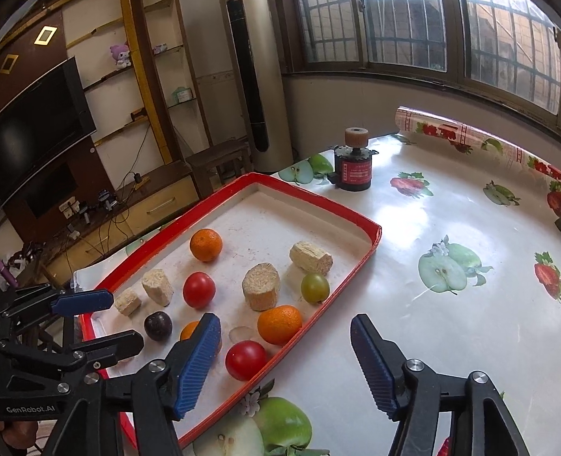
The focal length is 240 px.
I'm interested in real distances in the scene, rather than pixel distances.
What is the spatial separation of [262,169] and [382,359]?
2.10 m

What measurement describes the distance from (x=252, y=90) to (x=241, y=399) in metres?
1.92

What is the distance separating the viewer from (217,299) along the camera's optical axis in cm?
22.4

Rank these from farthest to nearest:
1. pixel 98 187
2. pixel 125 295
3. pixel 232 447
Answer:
1. pixel 98 187
2. pixel 125 295
3. pixel 232 447

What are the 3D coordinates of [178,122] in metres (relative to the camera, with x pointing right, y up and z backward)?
(-0.833, 0.885, -1.749)

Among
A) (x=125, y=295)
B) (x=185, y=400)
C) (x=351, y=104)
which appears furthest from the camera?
(x=351, y=104)

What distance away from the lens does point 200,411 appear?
0.14m

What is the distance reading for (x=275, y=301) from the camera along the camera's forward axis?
205mm

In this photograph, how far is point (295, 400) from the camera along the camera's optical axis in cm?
14.6

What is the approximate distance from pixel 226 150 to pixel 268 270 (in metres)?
1.45

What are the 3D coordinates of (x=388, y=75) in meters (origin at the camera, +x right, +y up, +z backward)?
(0.615, 0.916, -1.120)

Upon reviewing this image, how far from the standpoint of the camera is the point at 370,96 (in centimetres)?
131.4

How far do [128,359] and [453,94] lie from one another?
58.35 inches

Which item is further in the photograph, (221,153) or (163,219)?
(163,219)

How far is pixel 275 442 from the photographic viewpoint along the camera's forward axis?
0.395ft

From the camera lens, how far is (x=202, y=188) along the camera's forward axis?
160.1 cm

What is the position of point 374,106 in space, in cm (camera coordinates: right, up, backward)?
(58.8, 79.2, -133.1)

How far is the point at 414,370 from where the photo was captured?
0.06m

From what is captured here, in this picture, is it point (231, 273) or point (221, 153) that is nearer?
point (231, 273)

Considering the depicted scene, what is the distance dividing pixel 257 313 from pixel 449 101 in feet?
4.45

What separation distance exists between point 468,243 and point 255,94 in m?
1.81

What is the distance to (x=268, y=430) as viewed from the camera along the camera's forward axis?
12.8 cm

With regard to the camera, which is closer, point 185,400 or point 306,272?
point 185,400
